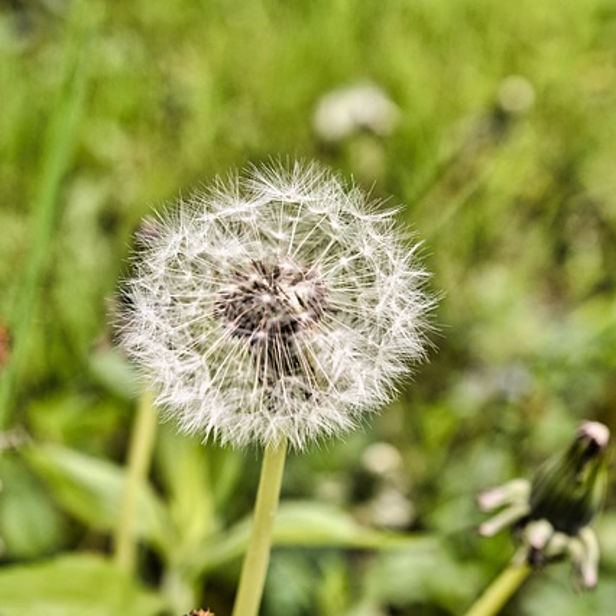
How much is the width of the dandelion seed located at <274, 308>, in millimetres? My estimate is 43 millimetres.
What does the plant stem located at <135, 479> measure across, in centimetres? 0.4 centimetres, roughly.
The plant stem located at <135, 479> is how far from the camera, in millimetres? That's 297 millimetres.
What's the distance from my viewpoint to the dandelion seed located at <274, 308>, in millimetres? Its depth is about 224 millimetres.
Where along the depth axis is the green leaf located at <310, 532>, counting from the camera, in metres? Roughly 0.293 metres from the viewpoint.
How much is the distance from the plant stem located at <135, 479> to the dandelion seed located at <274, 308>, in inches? Roughly 3.2 inches in a straight line.
